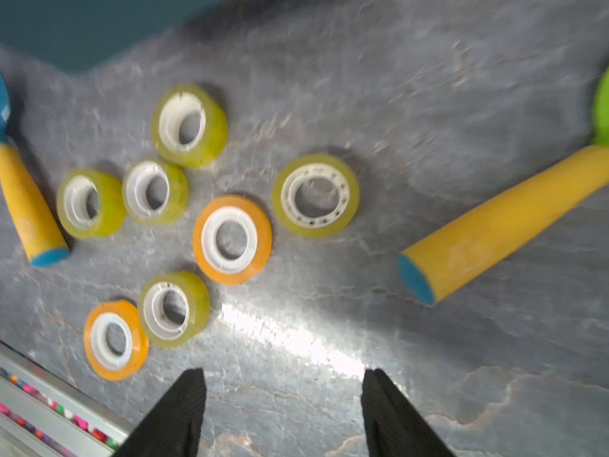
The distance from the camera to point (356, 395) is 169 mm.
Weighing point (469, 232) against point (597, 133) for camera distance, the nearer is point (469, 232).
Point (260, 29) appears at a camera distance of 181 mm.
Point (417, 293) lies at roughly 136 mm from the camera.
